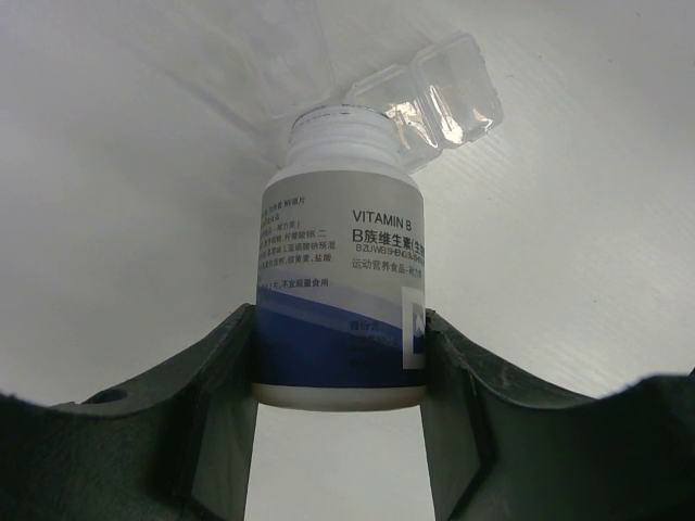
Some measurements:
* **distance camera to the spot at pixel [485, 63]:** 7.5 in
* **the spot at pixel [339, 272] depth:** 4.2 in
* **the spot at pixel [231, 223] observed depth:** 7.2 in
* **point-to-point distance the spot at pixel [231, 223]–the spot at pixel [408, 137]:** 3.4 in
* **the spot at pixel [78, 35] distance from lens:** 6.4 in
